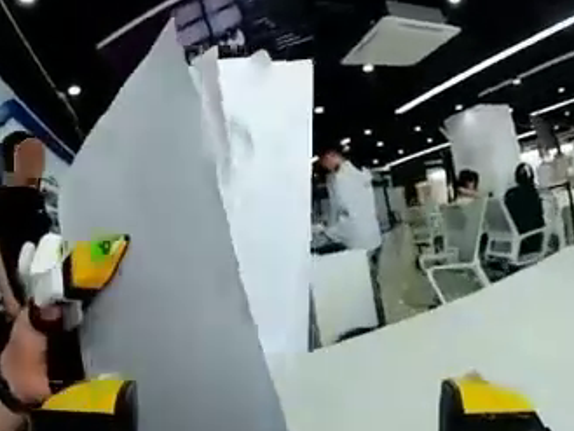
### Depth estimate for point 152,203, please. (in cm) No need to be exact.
Looks like 18 centimeters.

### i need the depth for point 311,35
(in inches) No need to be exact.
Approximately 28 inches.

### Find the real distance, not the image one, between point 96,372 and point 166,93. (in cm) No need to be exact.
~19 centimeters

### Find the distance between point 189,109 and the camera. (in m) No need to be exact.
It's roughly 0.17 meters from the lens.

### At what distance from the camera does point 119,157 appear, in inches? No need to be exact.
The depth is 8 inches.

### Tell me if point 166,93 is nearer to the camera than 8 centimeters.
No

